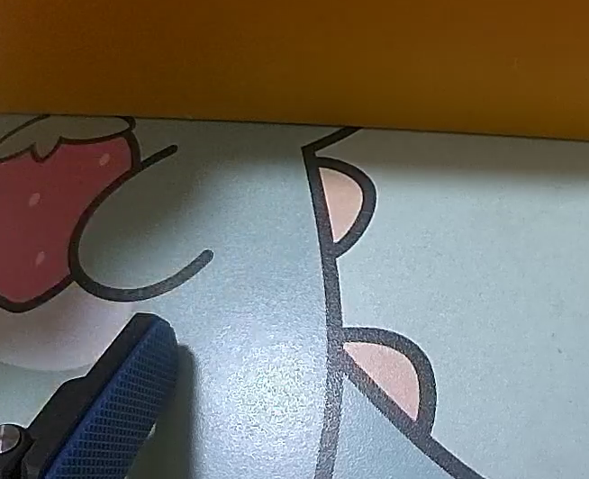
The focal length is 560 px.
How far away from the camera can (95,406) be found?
0.09 metres

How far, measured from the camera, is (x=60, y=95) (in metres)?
0.17

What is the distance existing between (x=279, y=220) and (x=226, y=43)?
4.8 centimetres

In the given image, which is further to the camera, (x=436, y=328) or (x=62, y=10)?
(x=62, y=10)

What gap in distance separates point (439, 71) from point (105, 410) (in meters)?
0.11

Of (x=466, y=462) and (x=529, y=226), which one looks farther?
(x=529, y=226)

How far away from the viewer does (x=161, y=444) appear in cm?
11.6

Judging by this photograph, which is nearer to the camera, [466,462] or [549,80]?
[466,462]

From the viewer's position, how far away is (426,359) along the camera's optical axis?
0.381ft

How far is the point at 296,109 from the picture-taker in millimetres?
153

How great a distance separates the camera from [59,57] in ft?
0.51

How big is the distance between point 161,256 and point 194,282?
1.3cm

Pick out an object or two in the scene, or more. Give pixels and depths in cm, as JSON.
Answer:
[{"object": "mint lap desk", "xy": [500, 267], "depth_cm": 12.4}, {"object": "orange box", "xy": [303, 14], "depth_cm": 12.6}]

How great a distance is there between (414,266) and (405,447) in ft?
0.14

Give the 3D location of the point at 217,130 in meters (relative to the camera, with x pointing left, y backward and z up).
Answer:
(0.024, -0.164, 0.032)

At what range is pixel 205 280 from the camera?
0.14m

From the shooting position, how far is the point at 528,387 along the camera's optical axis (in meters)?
0.11

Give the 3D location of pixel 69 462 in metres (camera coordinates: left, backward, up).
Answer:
(0.037, -0.078, -0.035)
